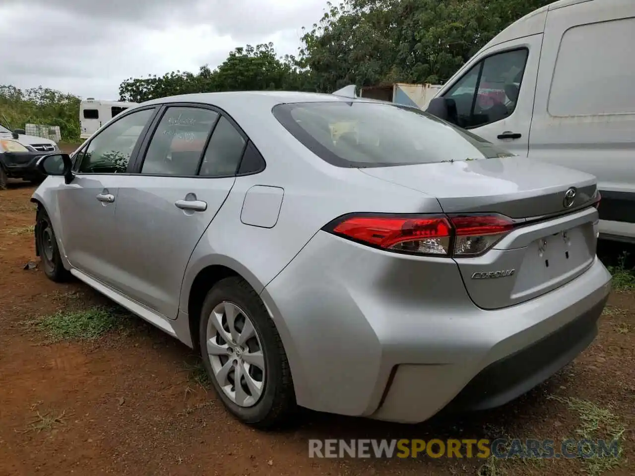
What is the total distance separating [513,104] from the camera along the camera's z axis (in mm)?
4410

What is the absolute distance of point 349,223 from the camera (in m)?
1.76

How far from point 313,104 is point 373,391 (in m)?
1.47

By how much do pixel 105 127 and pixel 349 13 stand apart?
904 inches

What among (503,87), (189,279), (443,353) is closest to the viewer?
(443,353)

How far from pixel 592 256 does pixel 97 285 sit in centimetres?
298

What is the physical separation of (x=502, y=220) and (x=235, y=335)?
1233 mm

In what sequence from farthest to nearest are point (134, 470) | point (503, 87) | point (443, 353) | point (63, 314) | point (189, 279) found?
point (503, 87)
point (63, 314)
point (189, 279)
point (134, 470)
point (443, 353)

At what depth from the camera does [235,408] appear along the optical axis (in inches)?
90.2

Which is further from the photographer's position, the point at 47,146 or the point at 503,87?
the point at 47,146

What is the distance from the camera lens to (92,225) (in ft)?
10.8

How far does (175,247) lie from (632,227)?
337 centimetres

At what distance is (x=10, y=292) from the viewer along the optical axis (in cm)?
409

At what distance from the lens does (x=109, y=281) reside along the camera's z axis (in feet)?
10.5

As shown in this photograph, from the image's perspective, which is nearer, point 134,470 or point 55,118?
point 134,470

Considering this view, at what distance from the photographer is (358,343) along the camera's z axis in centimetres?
171

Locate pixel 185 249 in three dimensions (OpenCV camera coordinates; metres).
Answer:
(-0.64, 0.05, 2.40)

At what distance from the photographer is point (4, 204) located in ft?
27.9

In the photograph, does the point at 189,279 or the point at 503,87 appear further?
the point at 503,87

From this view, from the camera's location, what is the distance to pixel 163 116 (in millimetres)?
2938

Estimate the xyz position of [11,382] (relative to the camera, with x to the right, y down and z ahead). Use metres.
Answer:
(-1.68, 0.79, 2.71)

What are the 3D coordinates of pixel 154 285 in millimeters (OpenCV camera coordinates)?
(-899, 261, 2717)

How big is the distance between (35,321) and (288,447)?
2341 mm
